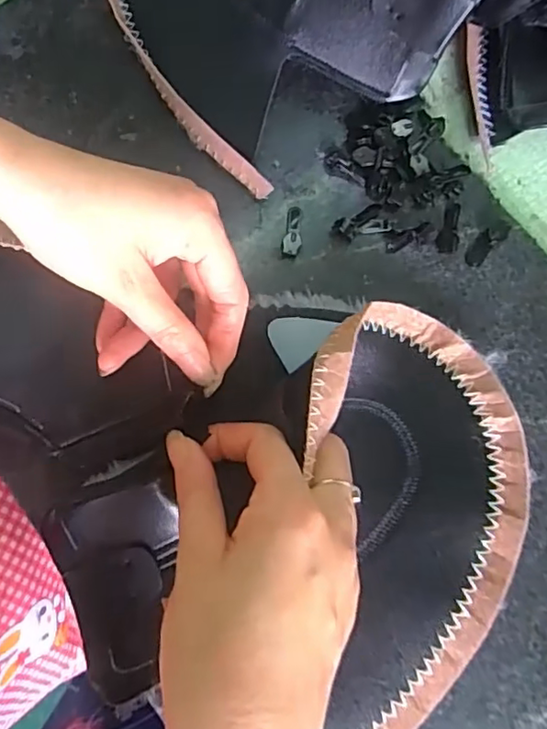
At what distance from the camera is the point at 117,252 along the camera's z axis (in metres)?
0.222

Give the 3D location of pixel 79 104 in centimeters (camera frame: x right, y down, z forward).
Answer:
(-11.3, -15.2, 30.5)

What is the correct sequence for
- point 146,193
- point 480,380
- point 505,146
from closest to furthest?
point 146,193
point 480,380
point 505,146

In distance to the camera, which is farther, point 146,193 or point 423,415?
point 423,415

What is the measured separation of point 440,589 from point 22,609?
0.228 meters

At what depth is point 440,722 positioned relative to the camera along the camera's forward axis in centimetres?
31.4

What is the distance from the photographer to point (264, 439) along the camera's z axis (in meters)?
0.257

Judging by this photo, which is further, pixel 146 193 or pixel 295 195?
pixel 295 195

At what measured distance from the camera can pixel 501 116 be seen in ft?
1.102

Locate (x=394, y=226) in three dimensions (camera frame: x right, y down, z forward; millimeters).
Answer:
(62, -78, 316)

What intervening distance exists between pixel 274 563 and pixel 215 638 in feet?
0.098

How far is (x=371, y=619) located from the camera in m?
0.302

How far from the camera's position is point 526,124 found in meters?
0.333

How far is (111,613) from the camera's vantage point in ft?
0.946

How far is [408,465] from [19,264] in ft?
0.714

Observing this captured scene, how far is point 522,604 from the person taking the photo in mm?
320

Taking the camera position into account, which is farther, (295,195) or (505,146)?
(505,146)

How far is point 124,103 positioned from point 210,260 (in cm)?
13.6

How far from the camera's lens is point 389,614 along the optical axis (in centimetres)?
30.2

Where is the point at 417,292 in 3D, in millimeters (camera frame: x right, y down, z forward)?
(73, -43, 319)

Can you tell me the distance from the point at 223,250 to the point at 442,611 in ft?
0.642

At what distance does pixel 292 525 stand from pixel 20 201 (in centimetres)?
15.8

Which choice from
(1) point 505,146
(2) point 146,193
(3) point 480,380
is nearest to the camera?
(2) point 146,193
